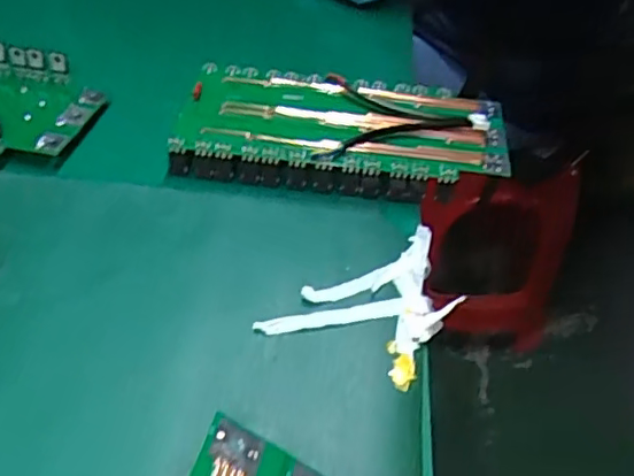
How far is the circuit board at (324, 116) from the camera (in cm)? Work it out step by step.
Endpoints: (177, 118), (508, 155)
Actual span ≈ 30.5 cm
Span in pixels = √((508 - 177)² + (155 - 118)²) = 333 px
Focal length ≈ 670 px
Distance from the camera = focal length · actual span / span in pixels = 670 · 30.5 / 333 = 61.4 cm
